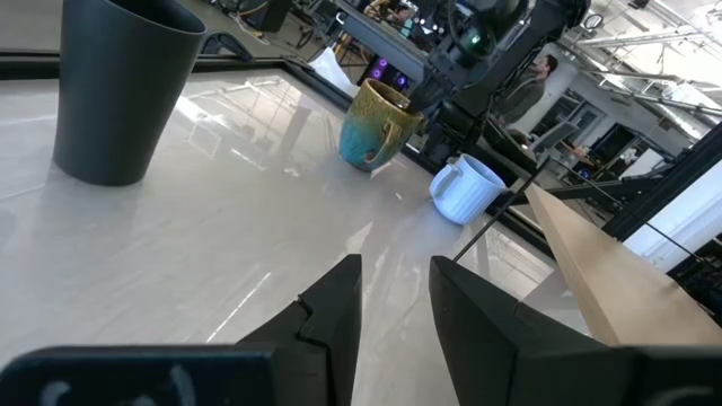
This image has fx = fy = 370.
Input: Would the mug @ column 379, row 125 take up less of the picture if it were relocated to the black cup's position?
Output: no
Input: To give the black cup more sideways clearance from the mug, which way should the black cup be slid in the image, right or left?
Output: left
Input: If a depth cutoff kept only the closer of the black cup and the mug, would the black cup be cut out?
Output: no
Input: Someone behind the camera has a finger on the mug. Should I tell them to slide it right or left to reach the black cup?
Output: left
